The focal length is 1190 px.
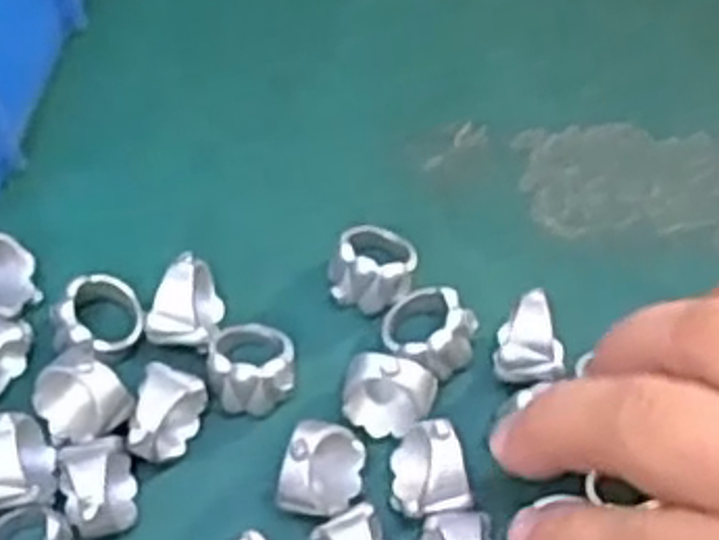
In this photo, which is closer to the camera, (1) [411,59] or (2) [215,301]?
(2) [215,301]

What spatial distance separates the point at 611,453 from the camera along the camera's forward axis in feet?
0.746

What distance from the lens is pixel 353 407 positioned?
28.7cm

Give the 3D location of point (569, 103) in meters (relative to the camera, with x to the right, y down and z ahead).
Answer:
(0.059, -0.046, 0.332)

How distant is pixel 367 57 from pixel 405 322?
3.22 inches

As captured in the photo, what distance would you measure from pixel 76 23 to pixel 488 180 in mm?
123

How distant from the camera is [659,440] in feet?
0.723

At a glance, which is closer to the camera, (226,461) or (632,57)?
(226,461)

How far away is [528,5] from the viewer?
345 mm

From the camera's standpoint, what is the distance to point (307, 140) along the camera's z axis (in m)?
0.326

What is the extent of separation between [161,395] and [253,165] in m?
0.076

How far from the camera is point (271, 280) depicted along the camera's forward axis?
309 mm

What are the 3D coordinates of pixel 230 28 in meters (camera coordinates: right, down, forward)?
(-0.037, -0.069, 0.340)

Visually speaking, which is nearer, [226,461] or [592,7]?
[226,461]

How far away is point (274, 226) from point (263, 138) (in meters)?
0.027

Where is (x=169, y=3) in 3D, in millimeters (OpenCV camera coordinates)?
(-54, -77, 343)

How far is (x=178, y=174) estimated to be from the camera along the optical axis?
0.323 m

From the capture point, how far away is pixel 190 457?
0.948 feet

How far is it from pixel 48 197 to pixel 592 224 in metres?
0.144

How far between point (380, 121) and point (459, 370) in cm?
7.5

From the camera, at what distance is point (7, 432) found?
10.66 inches
